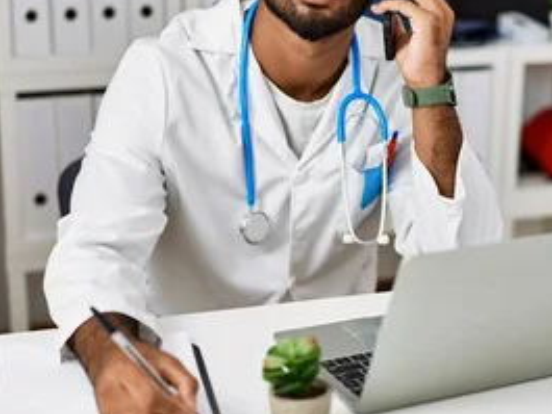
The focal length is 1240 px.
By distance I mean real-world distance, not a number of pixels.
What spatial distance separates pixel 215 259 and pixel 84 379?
52 cm

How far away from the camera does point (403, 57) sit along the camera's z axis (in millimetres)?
1640

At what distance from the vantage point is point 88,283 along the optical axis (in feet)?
4.72

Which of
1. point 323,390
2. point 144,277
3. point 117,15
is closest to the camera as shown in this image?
point 323,390

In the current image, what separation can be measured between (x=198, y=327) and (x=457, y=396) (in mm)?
335

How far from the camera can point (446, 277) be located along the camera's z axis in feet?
3.83

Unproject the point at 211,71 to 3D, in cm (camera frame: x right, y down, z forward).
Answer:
(-9, -20, 180)

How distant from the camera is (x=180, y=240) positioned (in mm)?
1823

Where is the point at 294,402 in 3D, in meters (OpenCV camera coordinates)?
(0.02, 0.18, 1.17)

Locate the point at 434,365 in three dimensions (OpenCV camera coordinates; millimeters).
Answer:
(160, 160, 1251)

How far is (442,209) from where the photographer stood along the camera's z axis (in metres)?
1.68

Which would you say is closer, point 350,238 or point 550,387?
point 550,387

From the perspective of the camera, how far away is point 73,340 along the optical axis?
1376mm

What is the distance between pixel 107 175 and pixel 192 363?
14.8 inches

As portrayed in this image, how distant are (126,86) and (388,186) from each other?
1.34ft

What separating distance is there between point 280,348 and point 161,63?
27.4 inches

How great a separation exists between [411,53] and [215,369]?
0.52 m

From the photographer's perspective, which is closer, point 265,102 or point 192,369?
point 192,369

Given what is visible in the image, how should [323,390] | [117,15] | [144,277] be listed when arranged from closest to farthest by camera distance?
[323,390], [144,277], [117,15]

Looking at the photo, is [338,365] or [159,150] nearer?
[338,365]

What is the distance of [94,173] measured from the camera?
165 cm

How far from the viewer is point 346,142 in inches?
71.6

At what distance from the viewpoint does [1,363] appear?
138 cm
